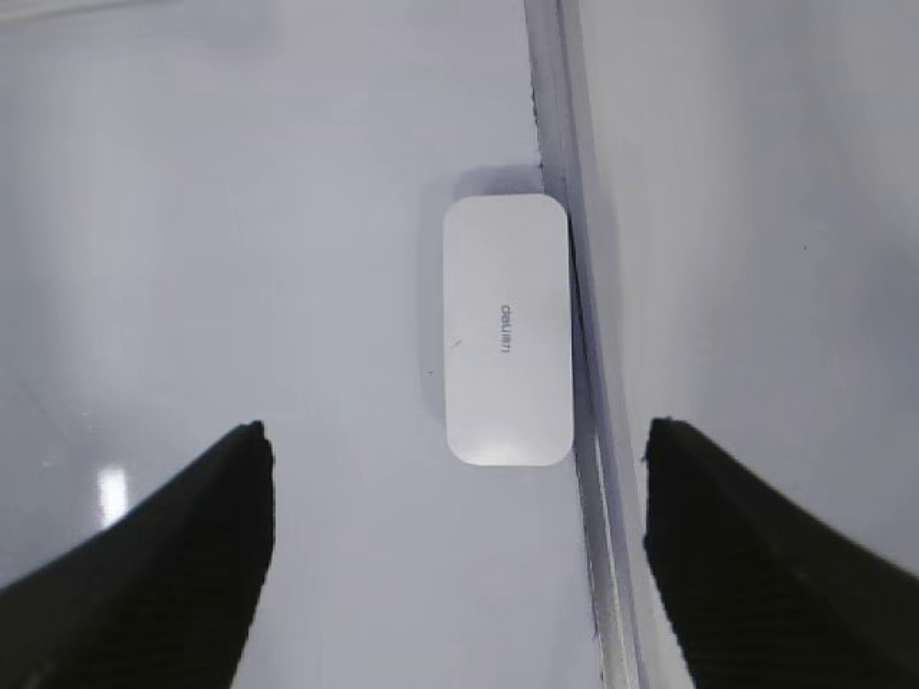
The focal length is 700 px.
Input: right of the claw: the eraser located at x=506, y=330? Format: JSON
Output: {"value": true}
